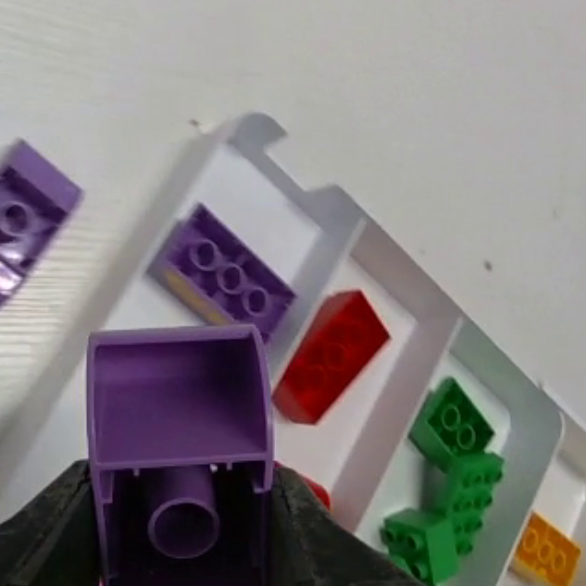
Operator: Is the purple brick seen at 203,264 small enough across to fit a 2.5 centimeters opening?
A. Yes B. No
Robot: B
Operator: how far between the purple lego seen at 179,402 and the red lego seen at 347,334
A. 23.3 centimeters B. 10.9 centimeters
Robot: A
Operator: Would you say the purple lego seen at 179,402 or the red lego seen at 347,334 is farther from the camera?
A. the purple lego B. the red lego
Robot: B
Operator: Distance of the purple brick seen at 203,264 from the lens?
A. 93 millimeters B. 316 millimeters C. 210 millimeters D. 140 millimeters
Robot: B
